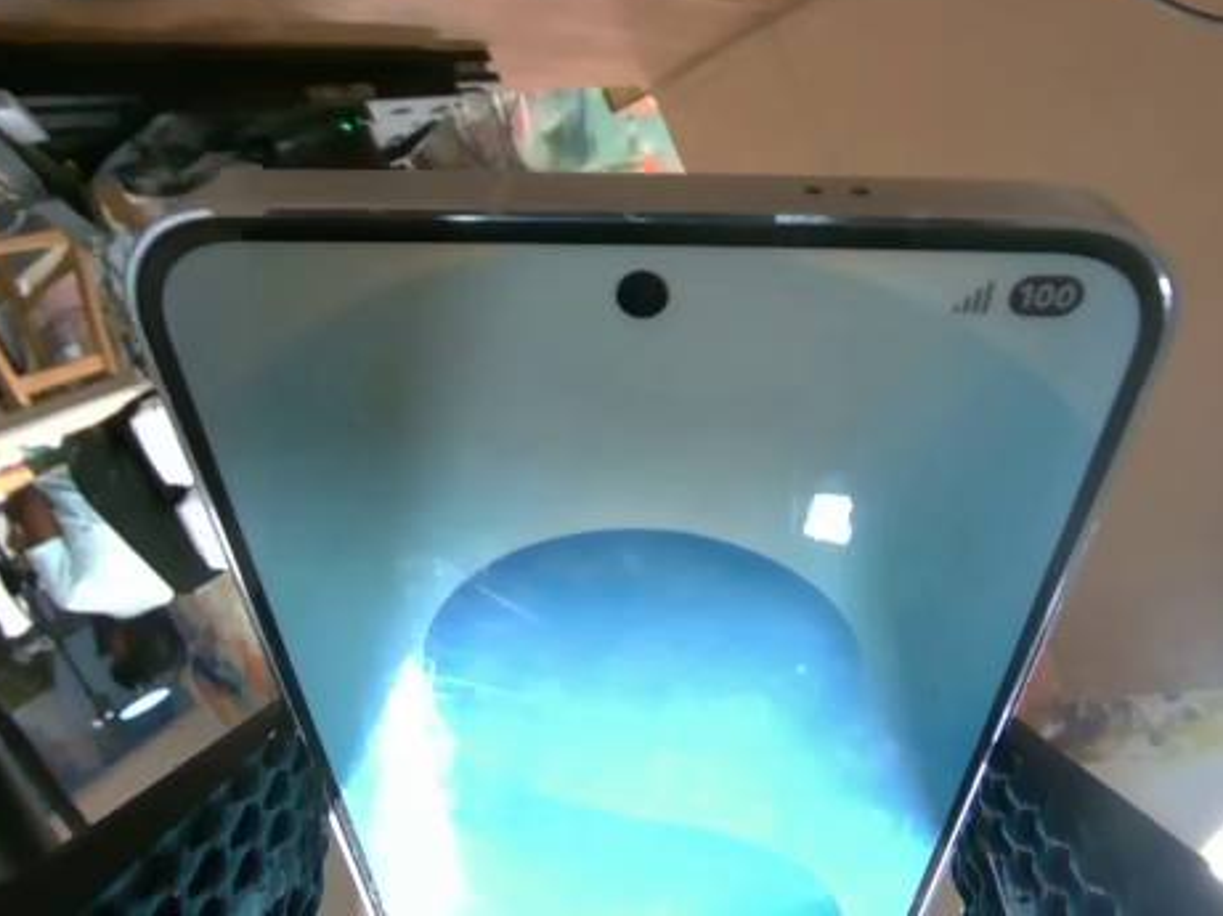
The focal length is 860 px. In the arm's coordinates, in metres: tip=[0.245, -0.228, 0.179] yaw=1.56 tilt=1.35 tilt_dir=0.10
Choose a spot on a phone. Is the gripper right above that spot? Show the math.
Phone: at (653, 439)
Spot straight below the gripper: (637, 746)
Gap right in the picture ≈ 0.018 m
Gap up in the picture ≈ 0.022 m
Picture right, in the arm's axes = (cos(yaw), sin(yaw)) = (cos(1.56), sin(1.56)) = (0.011, 1.000)
Picture up, in the arm's axes = (-sin(yaw), cos(yaw)) = (-1.000, 0.011)
Move = gap right × picture right + gap up × picture up = 0.018 × (0.011, 1.000) + 0.022 × (-1.000, 0.011) = (-0.022, 0.018) m
Target = tip + move = (0.245, -0.228) + (-0.022, 0.018) = (0.223, -0.210) m
Length of the move = √((-0.022)² + 0.018²) = 0.028 m
Lined up (within 0.02 m)? 0.028 ≥ 0.02, so no
